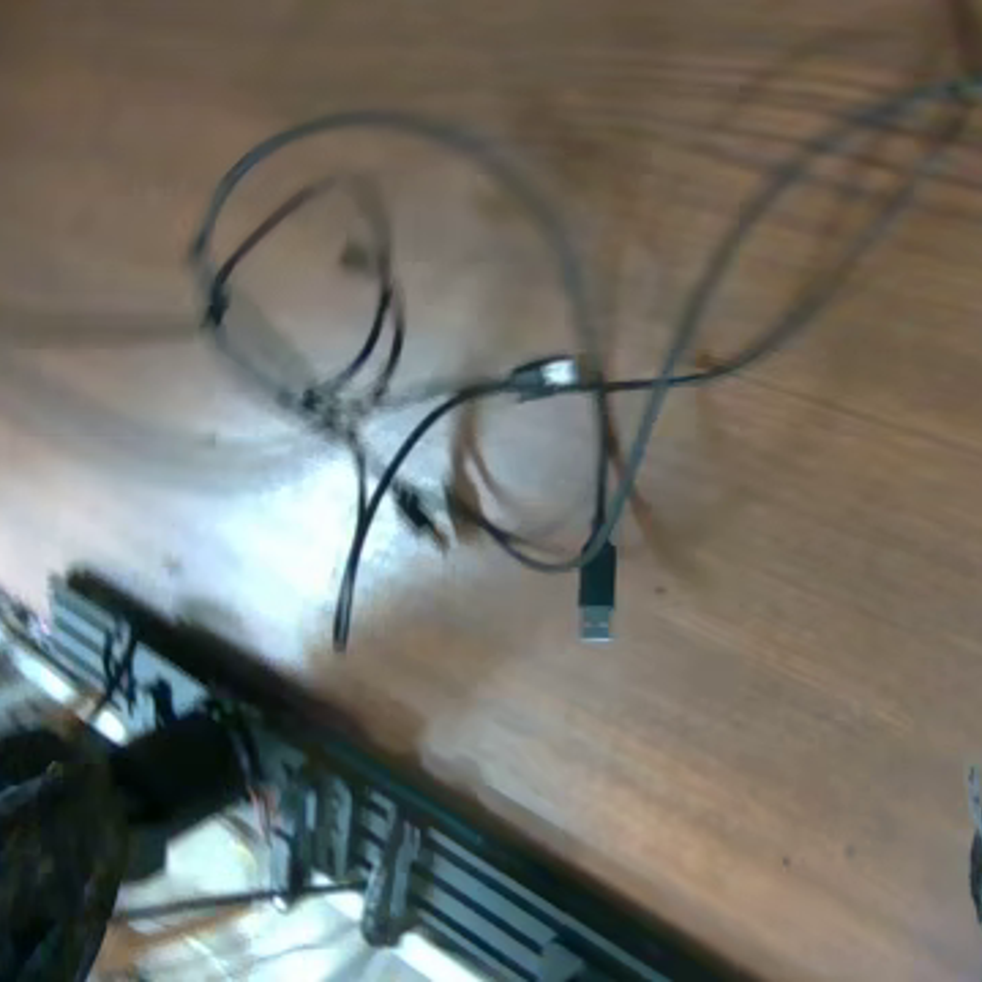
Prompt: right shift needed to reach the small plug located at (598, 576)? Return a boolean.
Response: true

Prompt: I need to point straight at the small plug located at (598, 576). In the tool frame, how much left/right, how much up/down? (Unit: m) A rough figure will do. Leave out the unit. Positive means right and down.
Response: 0.02, 0.12

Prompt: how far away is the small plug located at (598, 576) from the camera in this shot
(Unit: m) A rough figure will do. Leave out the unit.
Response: 0.38

